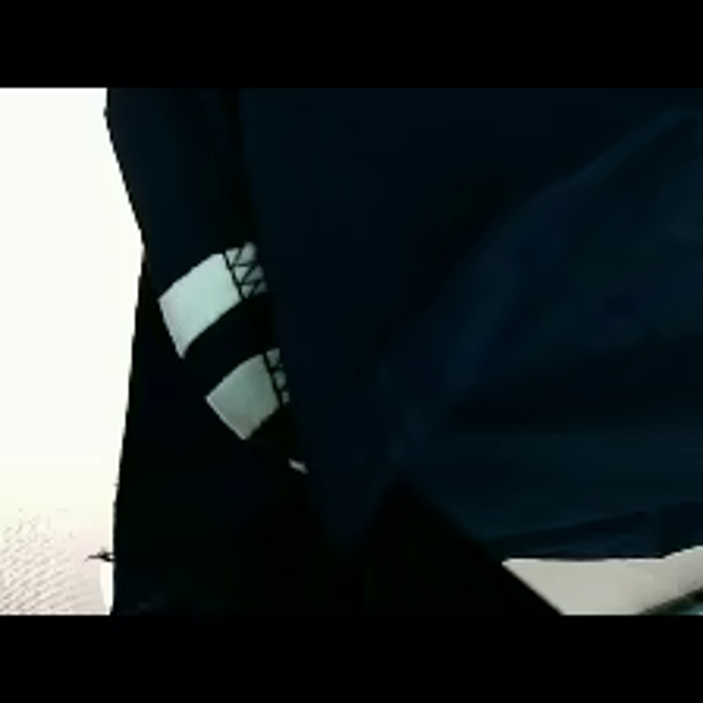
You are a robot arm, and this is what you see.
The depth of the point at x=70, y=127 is 174 millimetres.
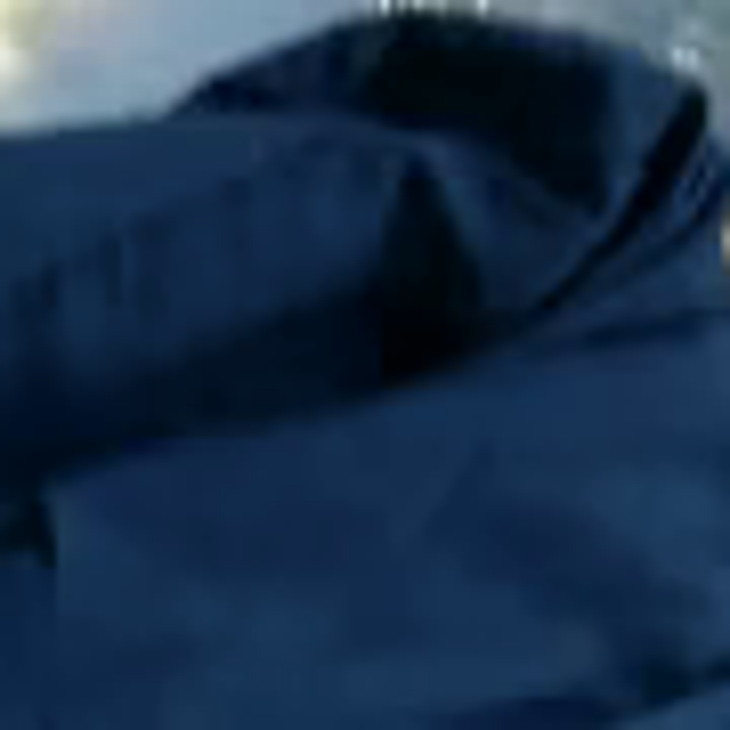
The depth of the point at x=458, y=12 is 381 millimetres.
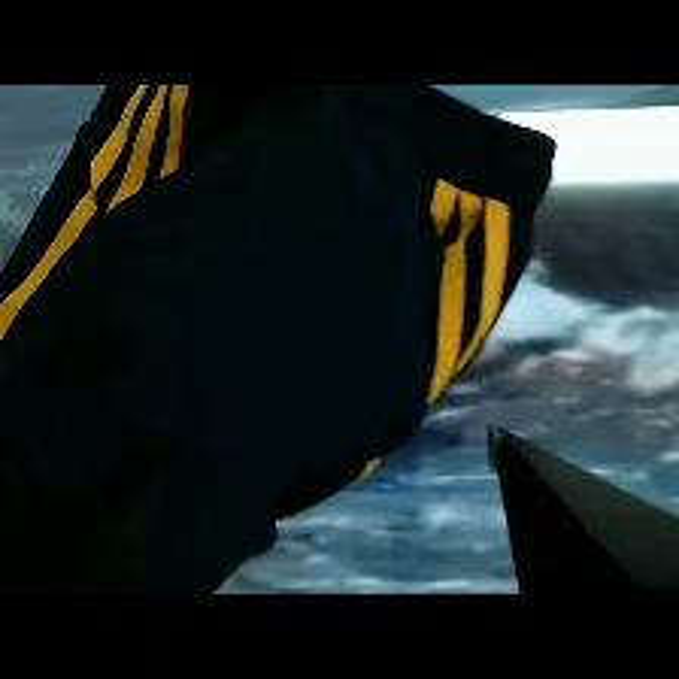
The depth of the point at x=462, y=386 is 352 millimetres.
